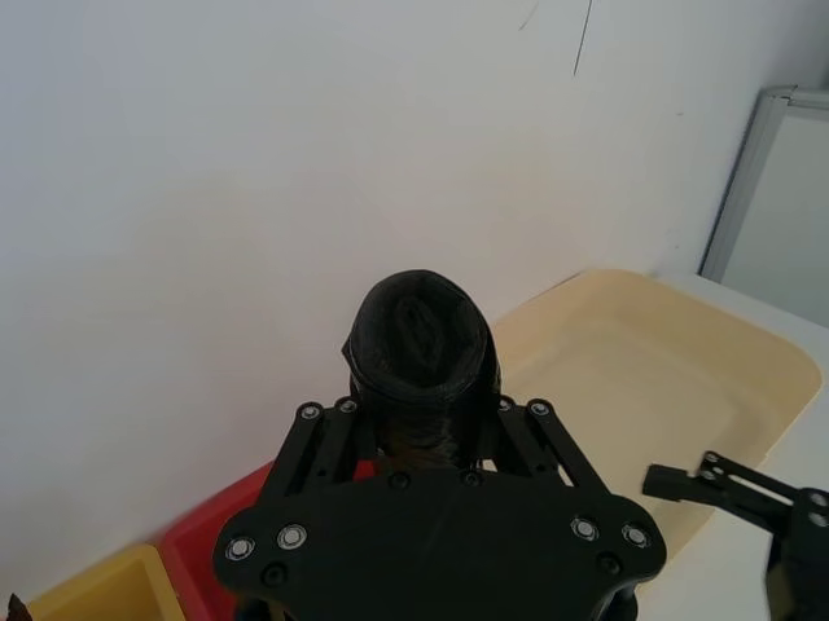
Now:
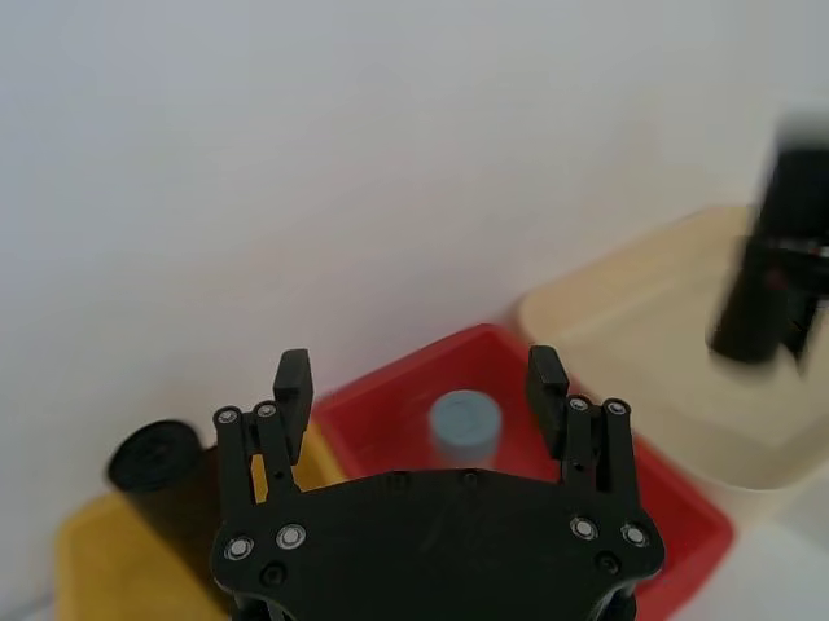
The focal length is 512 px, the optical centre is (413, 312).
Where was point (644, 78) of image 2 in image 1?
[548, 145]
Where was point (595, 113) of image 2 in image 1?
[500, 182]
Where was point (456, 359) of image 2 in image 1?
hidden
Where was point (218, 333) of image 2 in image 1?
[72, 456]
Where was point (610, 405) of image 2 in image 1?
on the gripper
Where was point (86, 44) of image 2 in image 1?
out of view
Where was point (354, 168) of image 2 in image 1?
[229, 264]
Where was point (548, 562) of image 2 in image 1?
on the gripper
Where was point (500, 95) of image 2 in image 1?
[395, 174]
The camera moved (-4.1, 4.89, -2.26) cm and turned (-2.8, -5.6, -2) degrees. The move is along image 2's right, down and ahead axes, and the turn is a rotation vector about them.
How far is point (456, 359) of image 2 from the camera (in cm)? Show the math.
Match in image 1: hidden, so can't triangulate
Estimated depth ≈ 48.1 cm
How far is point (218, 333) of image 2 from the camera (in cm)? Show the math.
Match in image 1: (72, 456)
Lens distortion: small
Without the rotation = (72, 456) rotated by (2.8, 5.6, 2) degrees = (139, 412)
Parallax in x = 139 - 218 = -79 px
Pixels from centre = 139 - 413 = -274 px
Depth = (focal length · move right - pixels from centre · move ahead) / parallax = (512 · (-4.1) - (-274) · (-2.26)) / (-79) = (-2099.2 - 619.24) / (-79) = -2718.44 / (-79) = 34.4 cm
